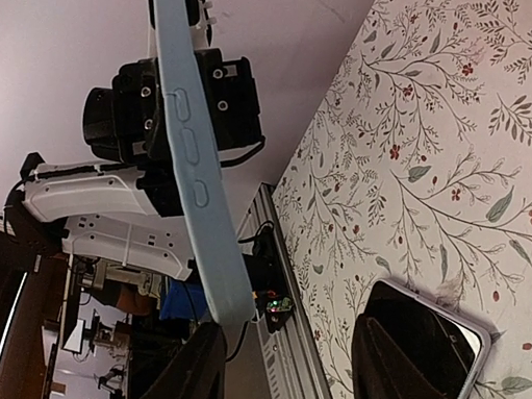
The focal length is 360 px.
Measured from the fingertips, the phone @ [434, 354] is 23 centimeters away.
